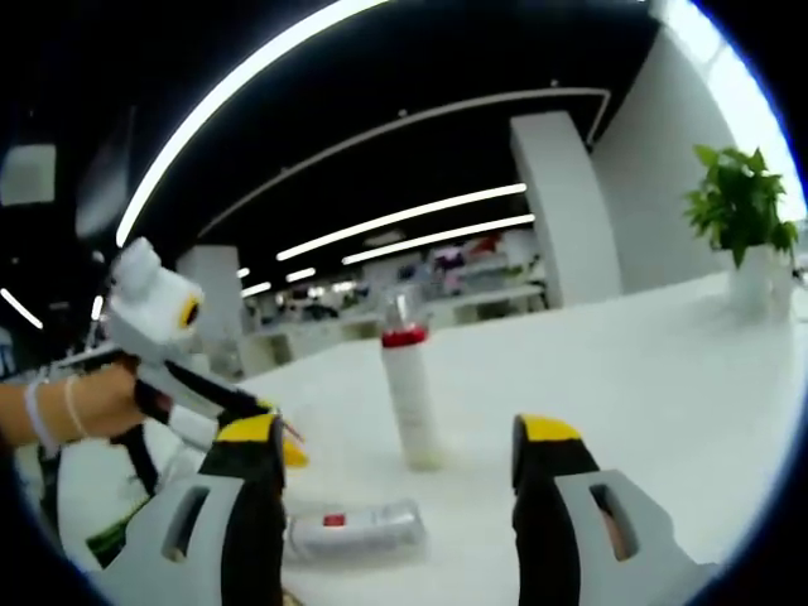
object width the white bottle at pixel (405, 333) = 31 millimeters.
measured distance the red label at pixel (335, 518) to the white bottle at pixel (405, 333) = 147 millimeters.
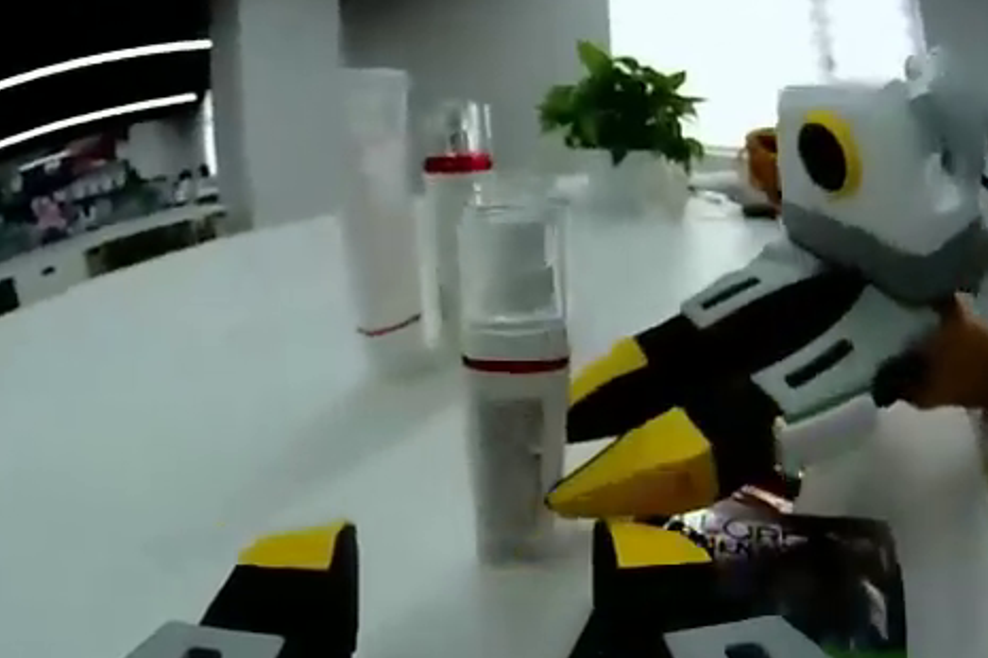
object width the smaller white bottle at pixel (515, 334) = 28 millimeters.
